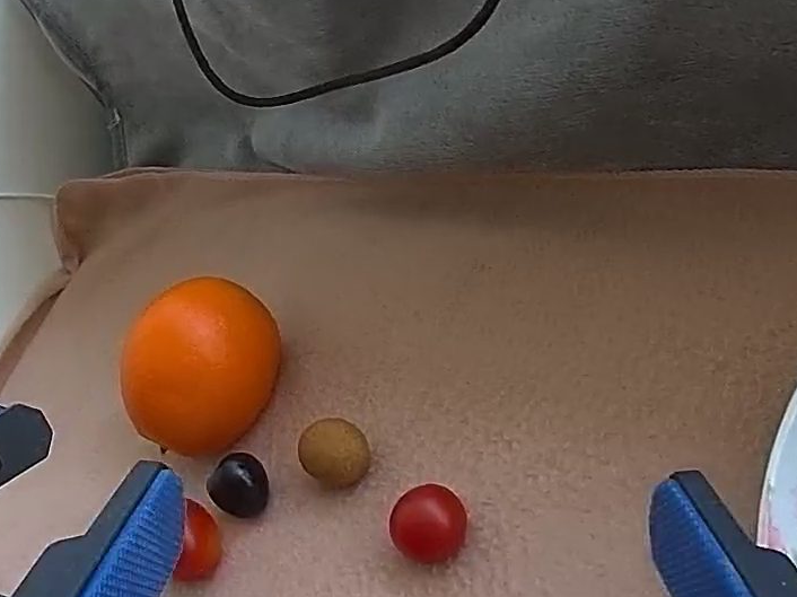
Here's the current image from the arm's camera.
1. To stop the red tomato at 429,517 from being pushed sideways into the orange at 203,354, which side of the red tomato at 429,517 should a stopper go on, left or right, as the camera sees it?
left
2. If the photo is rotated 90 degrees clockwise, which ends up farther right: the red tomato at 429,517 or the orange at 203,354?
the orange
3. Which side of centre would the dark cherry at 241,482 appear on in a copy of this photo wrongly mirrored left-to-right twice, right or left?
left
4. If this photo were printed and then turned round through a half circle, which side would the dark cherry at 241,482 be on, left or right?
right
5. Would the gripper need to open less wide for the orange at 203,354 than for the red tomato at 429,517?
no
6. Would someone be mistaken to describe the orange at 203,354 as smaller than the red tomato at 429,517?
yes
